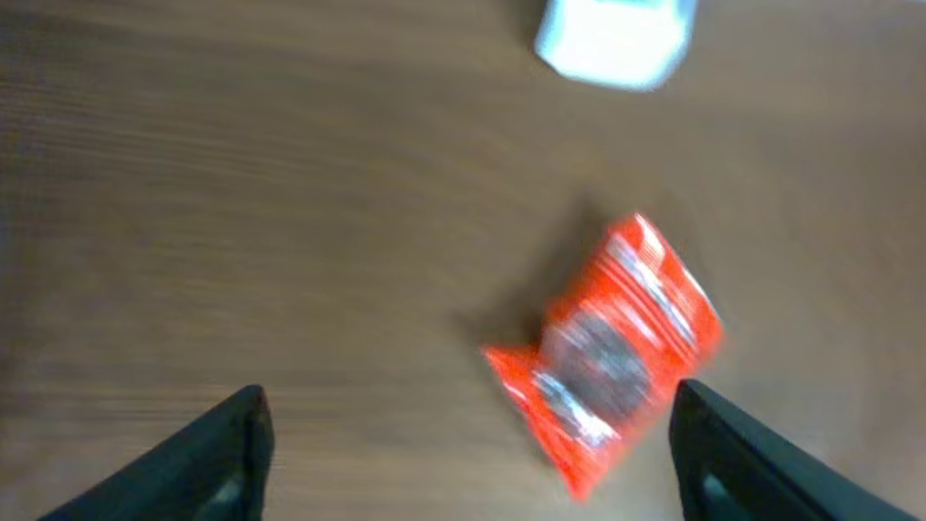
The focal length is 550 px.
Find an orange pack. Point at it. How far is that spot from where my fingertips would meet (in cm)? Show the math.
Where the fingertips would meet: pixel (470, 412), depth ≈ 9.5 cm
Orange pack: pixel (632, 335), depth ≈ 36.7 cm
Ahead = object depth - fingertip depth = 36.7 - 9.5 = 27.2 cm
Right of the fingertips ≈ 10.6 cm
Down from the fingertips ≈ 4.4 cm
Total distance = sqrt(ahead^2 + right^2 + down^2) = sqrt(27.2^2 + 10.6^2 + 4.4^2) = 29.5 cm
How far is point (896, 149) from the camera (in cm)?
47.3
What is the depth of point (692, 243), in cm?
42.4
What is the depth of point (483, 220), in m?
0.401
